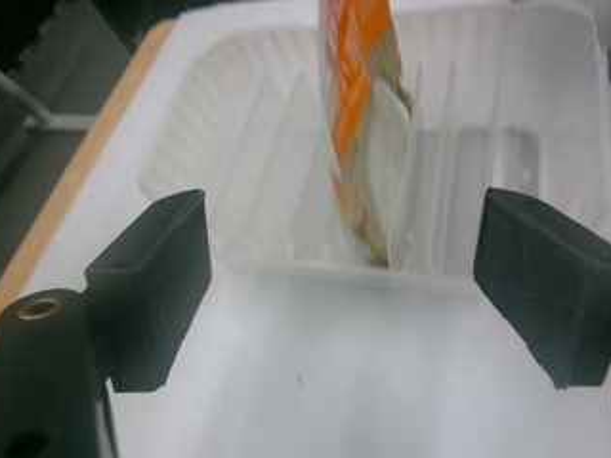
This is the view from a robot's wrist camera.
The photo places the spot at pixel (335, 264) at a depth of 277 millimetres.
The spot at pixel (146, 165) and the spot at pixel (335, 264) are 133 millimetres apart.
The 3D distance between the spot at pixel (543, 168) and the spot at pixel (571, 439) comes to 159 millimetres.
The spot at pixel (543, 168) has a depth from the camera of 264 millimetres.
From the viewpoint of this photo, the spot at pixel (83, 208) is 385 millimetres away.
Looking at the spot at pixel (201, 77) and the spot at pixel (571, 439), what sits nearer the lens is the spot at pixel (571, 439).
